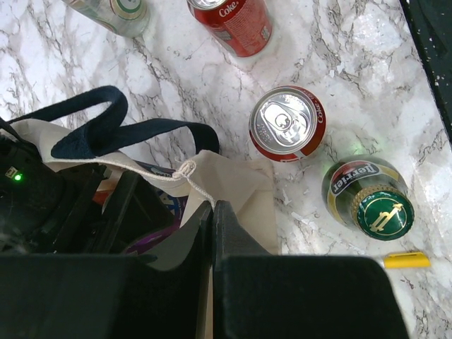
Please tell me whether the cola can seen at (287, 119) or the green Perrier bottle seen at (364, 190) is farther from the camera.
The cola can.
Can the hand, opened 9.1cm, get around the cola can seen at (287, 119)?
Yep.
